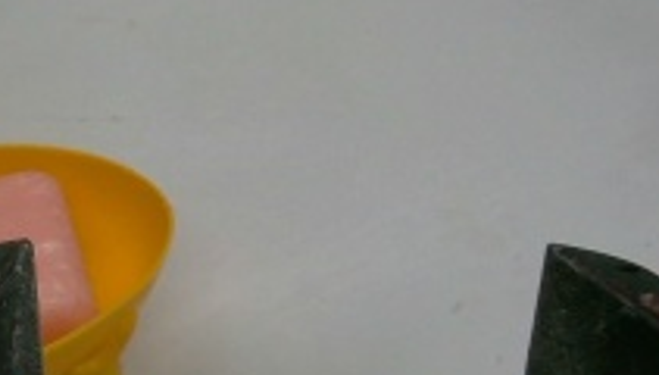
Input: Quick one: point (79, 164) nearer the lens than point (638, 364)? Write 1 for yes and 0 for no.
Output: 0
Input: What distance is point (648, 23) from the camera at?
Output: approx. 397 millimeters
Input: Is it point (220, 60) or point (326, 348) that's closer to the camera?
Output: point (326, 348)
